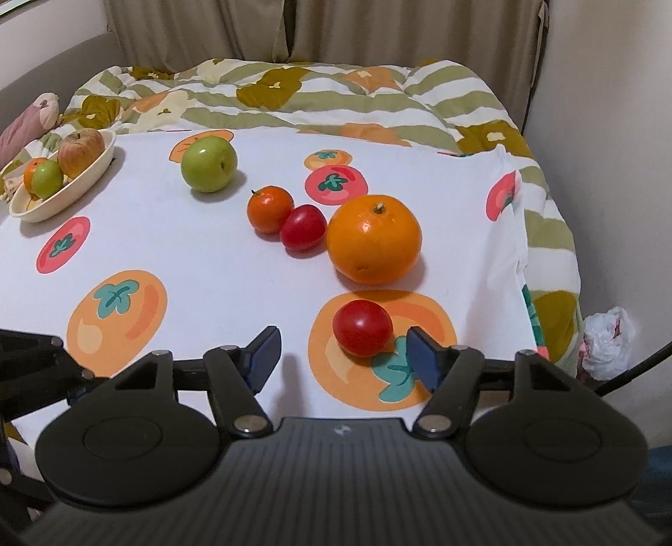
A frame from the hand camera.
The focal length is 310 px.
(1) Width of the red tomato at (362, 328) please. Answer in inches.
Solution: 1.3 inches
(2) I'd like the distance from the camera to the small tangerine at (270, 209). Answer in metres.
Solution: 0.223 metres
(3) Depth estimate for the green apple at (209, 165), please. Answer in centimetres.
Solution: 25.0 centimetres
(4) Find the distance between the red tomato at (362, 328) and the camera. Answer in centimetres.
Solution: 16.4 centimetres
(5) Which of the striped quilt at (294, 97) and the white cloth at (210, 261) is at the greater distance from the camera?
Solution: the striped quilt
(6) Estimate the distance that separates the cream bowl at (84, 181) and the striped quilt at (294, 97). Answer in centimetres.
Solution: 67.1 centimetres
